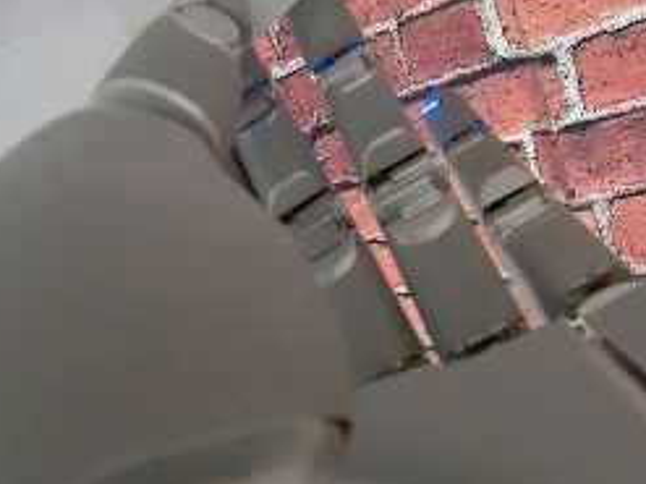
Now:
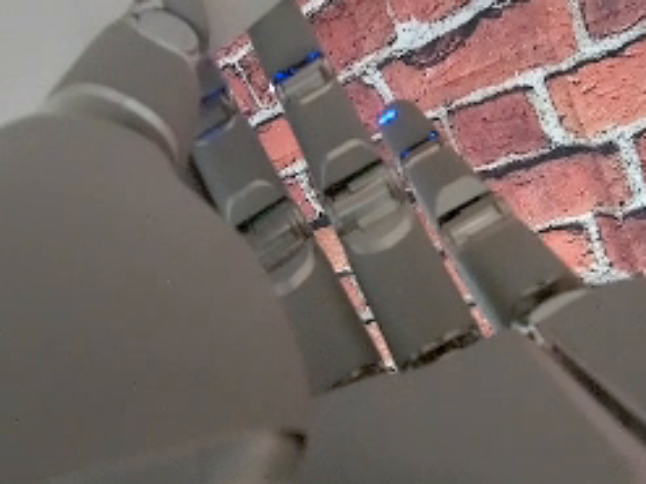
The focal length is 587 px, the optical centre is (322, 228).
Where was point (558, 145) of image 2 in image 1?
[500, 58]
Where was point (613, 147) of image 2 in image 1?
[552, 58]
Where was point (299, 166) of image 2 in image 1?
hidden
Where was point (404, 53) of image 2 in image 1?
out of view
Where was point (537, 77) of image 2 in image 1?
out of view
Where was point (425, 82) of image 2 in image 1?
out of view
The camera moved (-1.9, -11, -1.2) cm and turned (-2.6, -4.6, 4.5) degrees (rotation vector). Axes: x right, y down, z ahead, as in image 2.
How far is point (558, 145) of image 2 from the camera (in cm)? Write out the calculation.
Match in image 1: (500, 58)
Lens distortion: small, but non-square pixels can throw off triangulation
Estimated depth: about 51.9 cm
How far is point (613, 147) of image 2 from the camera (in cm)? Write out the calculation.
Match in image 1: (552, 58)
Lens distortion: small, but non-square pixels can throw off triangulation
Estimated depth: about 49.3 cm
